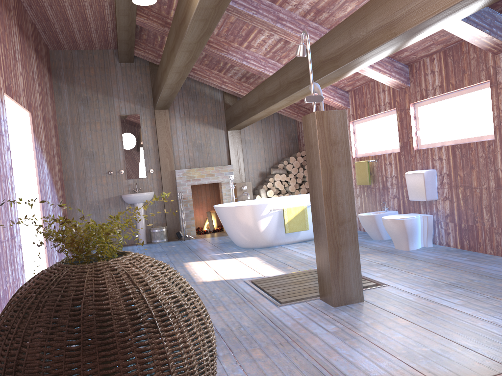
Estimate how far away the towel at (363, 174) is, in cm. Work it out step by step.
Opposite edges: (362, 161), (363, 185)
Real size ≈ 36.7 cm
Apparent size = √((363 − 362)² + (185 − 161)²) = 24 px
Focal length ≈ 430 px
Distance = focal length × real size ÷ apparent size = 430 × 36.7 ÷ 24 = 657.5 cm
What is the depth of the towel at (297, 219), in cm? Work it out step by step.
Opposite edges: (294, 206), (297, 231)
Real size ≈ 35.2 cm
Apparent size = √((297 − 294)² + (231 − 206)²) = 25 px
Distance = focal length × real size ÷ apparent size = 430 × 35.2 ÷ 25 = 605.4 cm
